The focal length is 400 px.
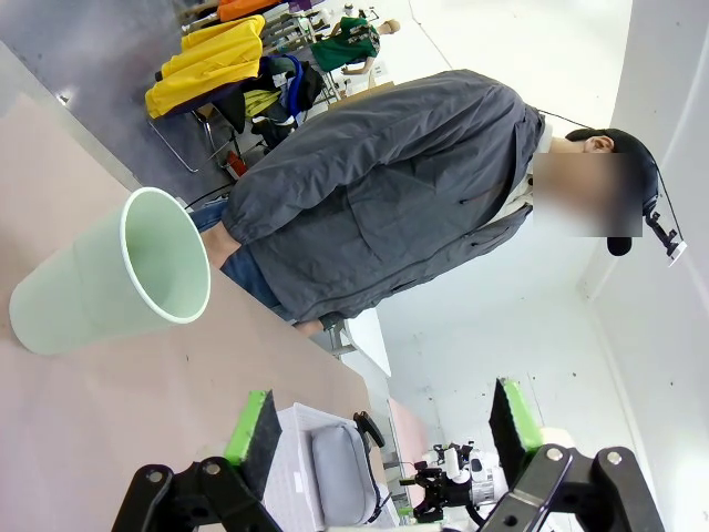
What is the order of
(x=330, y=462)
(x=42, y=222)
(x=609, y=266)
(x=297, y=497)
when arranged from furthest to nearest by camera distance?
1. (x=609, y=266)
2. (x=330, y=462)
3. (x=297, y=497)
4. (x=42, y=222)

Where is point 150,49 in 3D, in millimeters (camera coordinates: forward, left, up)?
(1876, 1280, 1419)

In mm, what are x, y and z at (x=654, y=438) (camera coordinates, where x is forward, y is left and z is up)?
(2362, -2260, -1187)

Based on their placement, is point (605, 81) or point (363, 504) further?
point (605, 81)

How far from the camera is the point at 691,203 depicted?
5.023 ft

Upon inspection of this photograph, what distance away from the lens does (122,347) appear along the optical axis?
0.35 m

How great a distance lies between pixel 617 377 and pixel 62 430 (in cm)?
369.2

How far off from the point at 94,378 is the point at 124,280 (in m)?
0.18

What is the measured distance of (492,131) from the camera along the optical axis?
0.65 m

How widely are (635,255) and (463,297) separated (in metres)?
1.61

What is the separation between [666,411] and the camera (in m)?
2.16

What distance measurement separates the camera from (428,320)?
381.0cm

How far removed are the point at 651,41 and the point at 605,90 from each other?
79.76 inches

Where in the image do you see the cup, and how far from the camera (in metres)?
(111, 277), 0.189 metres

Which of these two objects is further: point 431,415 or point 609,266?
point 431,415

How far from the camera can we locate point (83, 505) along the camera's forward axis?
0.750 feet

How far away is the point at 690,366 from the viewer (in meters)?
1.83

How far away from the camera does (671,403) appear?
2085 millimetres
